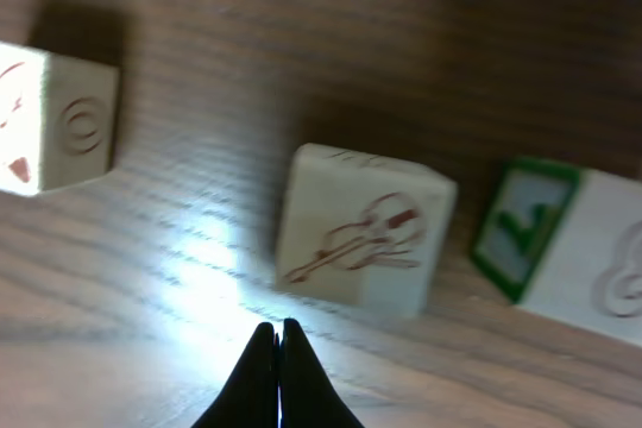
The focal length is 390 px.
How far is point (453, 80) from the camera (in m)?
0.09
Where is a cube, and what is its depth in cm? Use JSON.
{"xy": [564, 250], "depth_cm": 7.2}
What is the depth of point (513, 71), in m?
0.09
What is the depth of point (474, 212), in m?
0.10
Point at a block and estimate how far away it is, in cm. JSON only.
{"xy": [17, 101], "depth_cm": 8.0}
